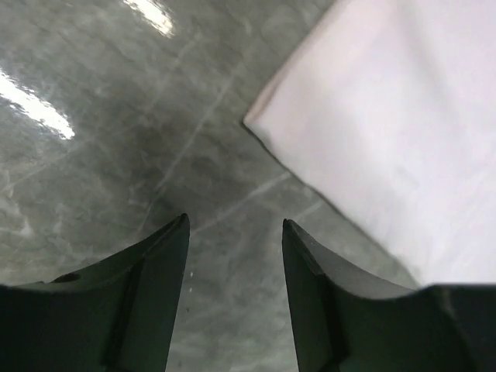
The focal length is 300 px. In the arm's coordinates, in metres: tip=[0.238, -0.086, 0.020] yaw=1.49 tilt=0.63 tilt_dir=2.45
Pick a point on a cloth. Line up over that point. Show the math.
Cloth: at (377, 112)
Going straight down, the gripper lands at: (226, 213)
Error right in the picture ≈ 0.088 m
Error up in the picture ≈ 0.048 m
Picture right, in the arm's axes = (cos(yaw), sin(yaw)) = (cos(1.49), sin(1.49)) = (0.081, 0.997)
Picture up, in the arm's axes = (-sin(yaw), cos(yaw)) = (-0.997, 0.081)
Move = error right × picture right + error up × picture up = 0.088 × (0.081, 0.997) + 0.048 × (-0.997, 0.081) = (-0.041, 0.092) m
New position = tip + move = (0.238, -0.086) + (-0.041, 0.092) = (0.197, 0.006) m
Distance to move = √((-0.041)² + 0.092²) = 0.101 m
Already lined up (within 0.02 m)? 0.101 ≥ 0.02, so no
